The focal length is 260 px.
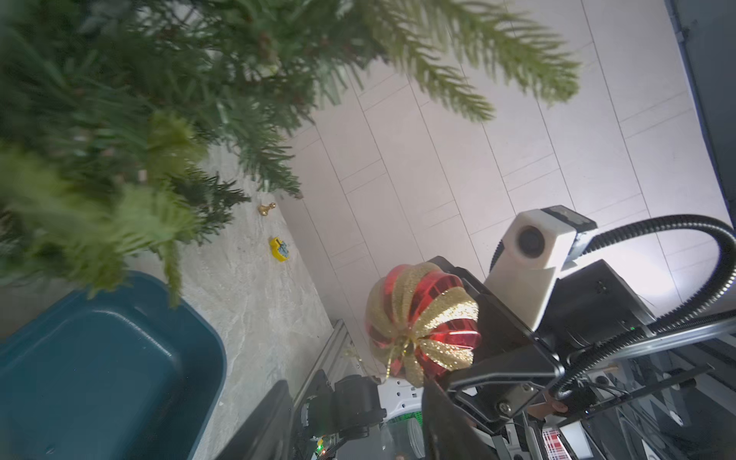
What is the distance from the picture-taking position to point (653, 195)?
0.621 metres

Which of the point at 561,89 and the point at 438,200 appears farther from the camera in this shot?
the point at 438,200

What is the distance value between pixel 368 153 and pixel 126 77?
0.637 meters

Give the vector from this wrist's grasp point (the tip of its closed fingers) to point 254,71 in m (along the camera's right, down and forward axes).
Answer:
(-0.044, -0.117, 0.012)

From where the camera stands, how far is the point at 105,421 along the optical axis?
0.778 ft

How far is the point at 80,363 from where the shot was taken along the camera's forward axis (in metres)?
0.236

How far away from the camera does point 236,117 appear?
12.0 cm

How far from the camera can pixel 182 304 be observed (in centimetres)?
29.2

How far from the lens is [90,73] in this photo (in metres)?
0.094

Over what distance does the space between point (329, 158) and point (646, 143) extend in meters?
0.772

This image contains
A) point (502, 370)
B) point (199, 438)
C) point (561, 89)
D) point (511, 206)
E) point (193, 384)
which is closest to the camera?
point (561, 89)

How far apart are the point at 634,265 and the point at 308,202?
2.890 feet

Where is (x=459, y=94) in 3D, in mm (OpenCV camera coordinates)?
(39, -53, 99)

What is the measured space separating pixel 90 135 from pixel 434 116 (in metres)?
0.700

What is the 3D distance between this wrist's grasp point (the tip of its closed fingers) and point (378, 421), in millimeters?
413

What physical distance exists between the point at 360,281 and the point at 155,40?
0.705m

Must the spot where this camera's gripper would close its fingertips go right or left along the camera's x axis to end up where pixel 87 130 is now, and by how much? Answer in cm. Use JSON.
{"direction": "left", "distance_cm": 9.1}

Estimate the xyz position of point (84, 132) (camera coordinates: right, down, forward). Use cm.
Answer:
(-9.1, -3.4, 8.5)

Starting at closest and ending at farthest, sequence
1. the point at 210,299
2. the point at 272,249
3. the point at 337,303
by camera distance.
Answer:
the point at 210,299 < the point at 272,249 < the point at 337,303

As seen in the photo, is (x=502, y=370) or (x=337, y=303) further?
(x=337, y=303)

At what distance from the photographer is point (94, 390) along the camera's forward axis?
23.8cm

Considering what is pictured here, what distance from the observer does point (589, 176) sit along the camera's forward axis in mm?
635

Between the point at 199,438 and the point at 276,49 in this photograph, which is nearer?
the point at 276,49

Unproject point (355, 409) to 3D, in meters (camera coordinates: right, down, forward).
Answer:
(-0.003, 0.270, 0.440)

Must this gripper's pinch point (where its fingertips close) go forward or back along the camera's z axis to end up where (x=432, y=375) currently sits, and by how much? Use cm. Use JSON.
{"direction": "forward", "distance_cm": 6.8}

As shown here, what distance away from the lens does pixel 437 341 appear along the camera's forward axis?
15.8 centimetres

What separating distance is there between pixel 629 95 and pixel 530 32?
803 millimetres
